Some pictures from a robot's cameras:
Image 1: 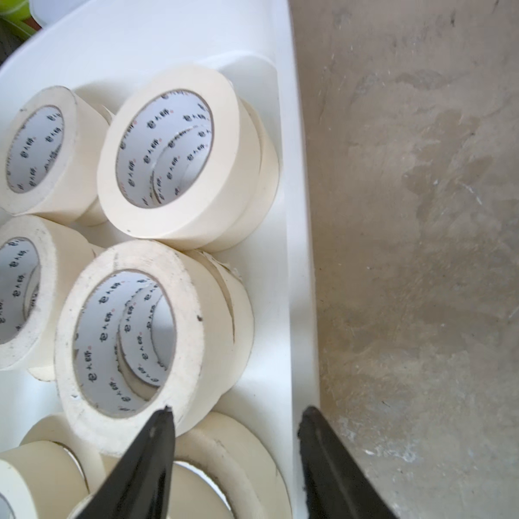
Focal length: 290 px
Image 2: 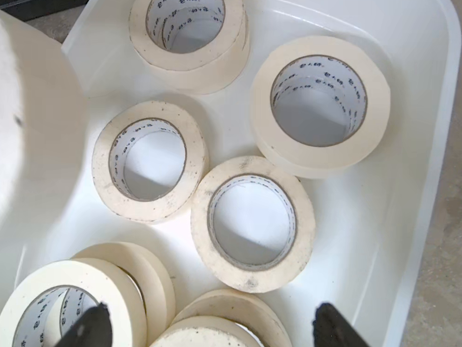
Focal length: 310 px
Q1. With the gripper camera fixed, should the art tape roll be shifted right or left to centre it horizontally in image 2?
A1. left

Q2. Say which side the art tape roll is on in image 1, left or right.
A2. left

